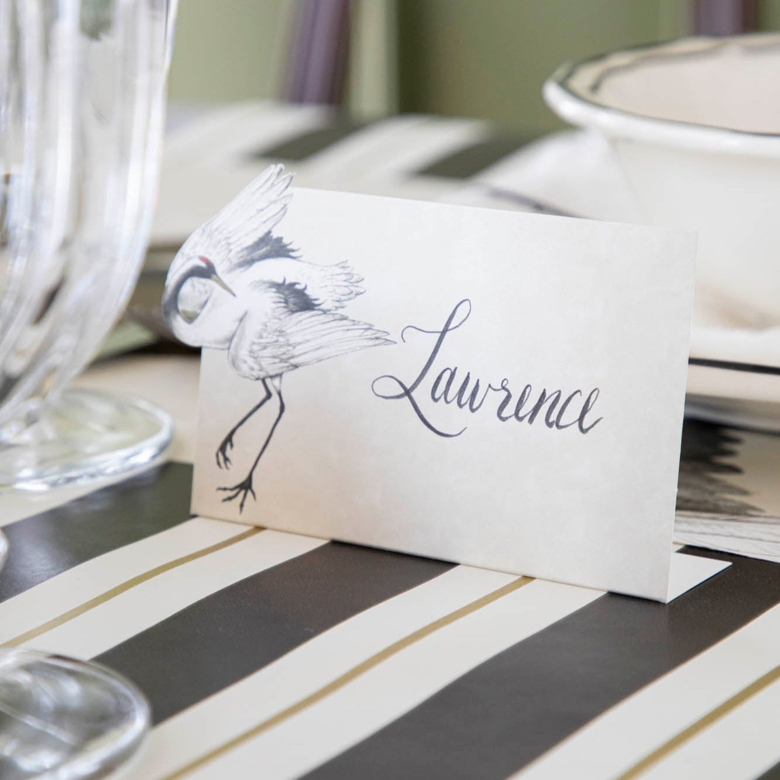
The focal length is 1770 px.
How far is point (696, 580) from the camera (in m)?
0.285
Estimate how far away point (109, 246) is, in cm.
26.9
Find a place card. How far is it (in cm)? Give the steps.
Location: (440, 381)
Edges: (163, 306), (678, 439)
Span in the image = √((678 - 163)² + (439 - 306)²) = 532 px
Actual span ≈ 8.6 cm
Distance = focal length · actual span / span in the image = 1770 · 8.6 / 532 = 28.6 cm
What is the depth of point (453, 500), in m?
0.287
